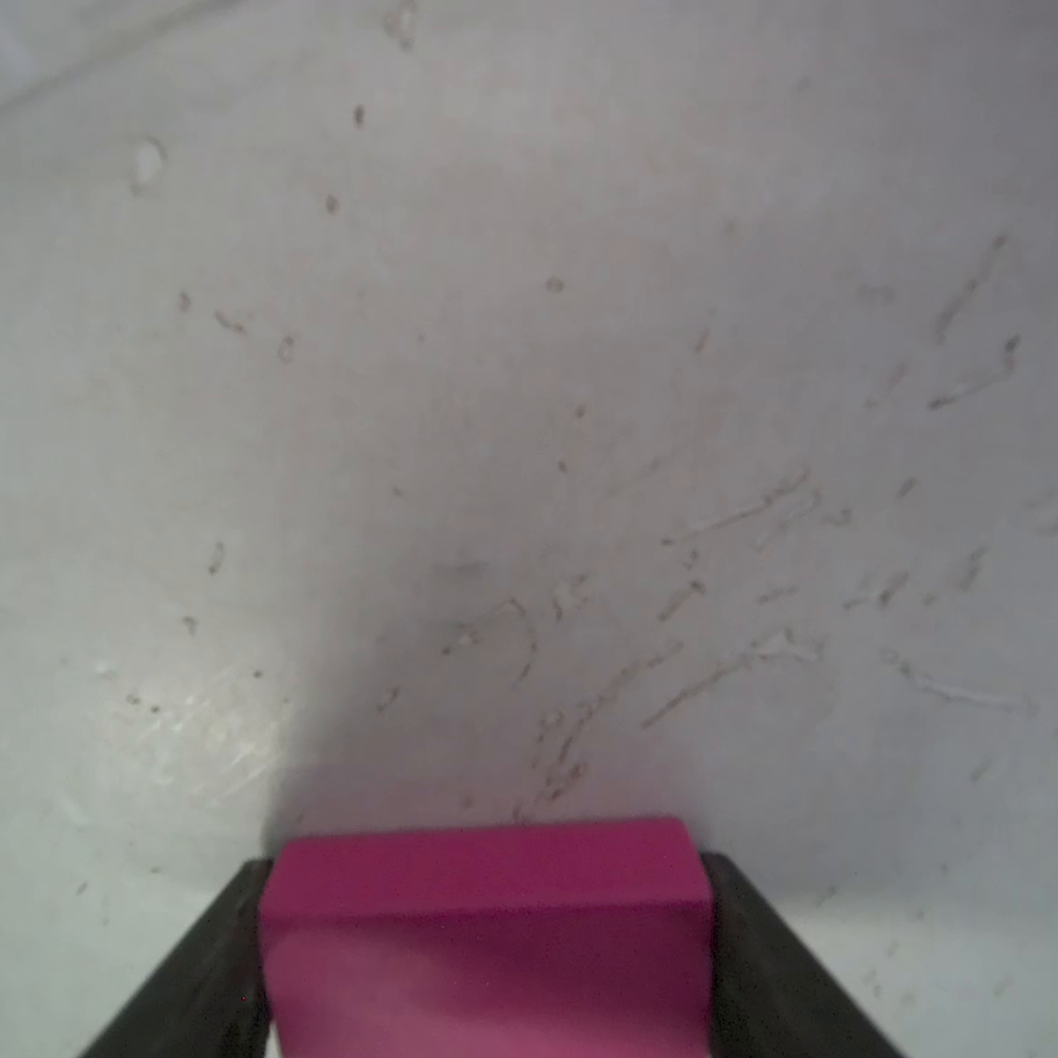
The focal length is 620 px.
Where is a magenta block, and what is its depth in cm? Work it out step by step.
Position in the image: (488, 952)
Edge pixels: (263, 965), (710, 940)
Span in the image = √((710 − 263)² + (965 − 940)²) = 448 px
Actual span ≈ 6.0 cm
Depth = focal length × actual span / span in the image = 620 × 6.0 / 448 = 8.3 cm
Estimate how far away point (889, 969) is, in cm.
10.1
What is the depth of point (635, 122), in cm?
7.1
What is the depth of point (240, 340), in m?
0.078
